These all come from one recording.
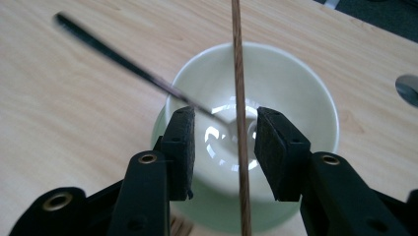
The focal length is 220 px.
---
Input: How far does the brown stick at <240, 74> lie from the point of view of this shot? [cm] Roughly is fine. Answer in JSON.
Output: {"result_cm": 16}
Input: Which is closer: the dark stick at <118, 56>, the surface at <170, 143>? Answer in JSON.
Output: {"result": "surface at <170, 143>"}
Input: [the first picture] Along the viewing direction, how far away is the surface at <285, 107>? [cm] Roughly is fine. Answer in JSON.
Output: {"result_cm": 20}
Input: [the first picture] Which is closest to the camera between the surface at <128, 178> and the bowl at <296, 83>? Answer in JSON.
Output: {"result": "surface at <128, 178>"}
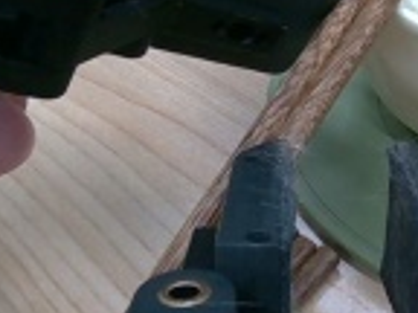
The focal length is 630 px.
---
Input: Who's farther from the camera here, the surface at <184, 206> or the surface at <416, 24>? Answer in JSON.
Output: {"result": "surface at <184, 206>"}
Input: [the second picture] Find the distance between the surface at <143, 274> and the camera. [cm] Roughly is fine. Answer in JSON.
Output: {"result_cm": 19}
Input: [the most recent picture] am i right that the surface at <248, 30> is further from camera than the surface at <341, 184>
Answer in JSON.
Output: {"result": false}
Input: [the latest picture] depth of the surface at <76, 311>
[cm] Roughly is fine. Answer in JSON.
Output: {"result_cm": 18}
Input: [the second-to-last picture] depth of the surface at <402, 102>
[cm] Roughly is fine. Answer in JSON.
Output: {"result_cm": 25}
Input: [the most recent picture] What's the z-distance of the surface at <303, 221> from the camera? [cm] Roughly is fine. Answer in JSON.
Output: {"result_cm": 19}
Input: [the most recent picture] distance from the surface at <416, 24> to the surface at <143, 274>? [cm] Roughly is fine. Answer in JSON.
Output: {"result_cm": 11}
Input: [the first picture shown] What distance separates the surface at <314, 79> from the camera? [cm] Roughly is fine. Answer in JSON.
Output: {"result_cm": 17}
